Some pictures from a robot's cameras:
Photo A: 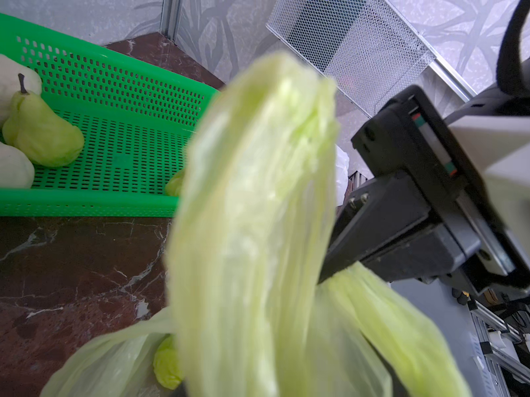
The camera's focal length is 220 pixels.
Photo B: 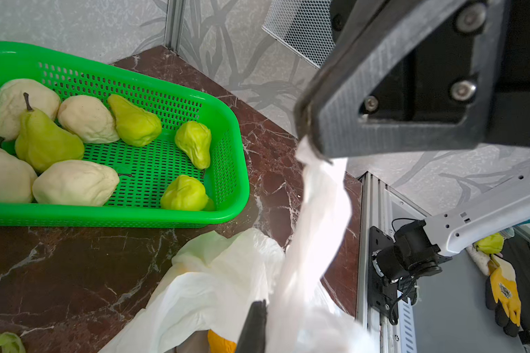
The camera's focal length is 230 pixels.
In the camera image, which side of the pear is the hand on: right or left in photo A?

Right

